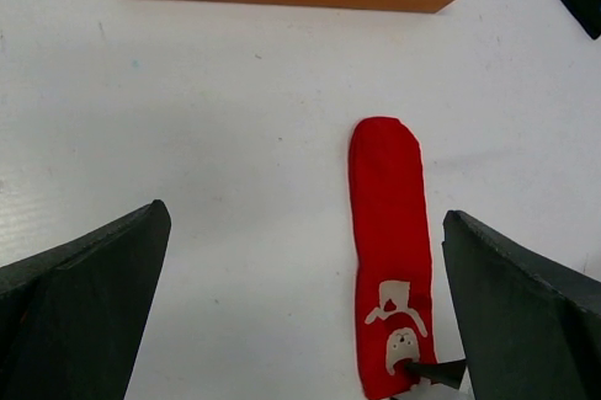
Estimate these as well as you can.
Relative to the camera, the sock at pixel (x=387, y=170) sits at a depth of 45.6 cm.
The overall length of the sock at pixel (x=387, y=170) works out to 24.9 cm.
